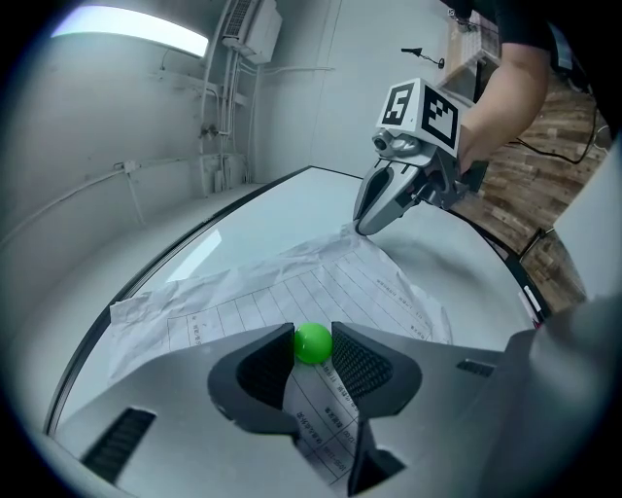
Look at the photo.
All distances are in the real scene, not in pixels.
range pixel (328, 150) to pixel (277, 206): 2021 mm.
sheet position in the image: (293, 283)
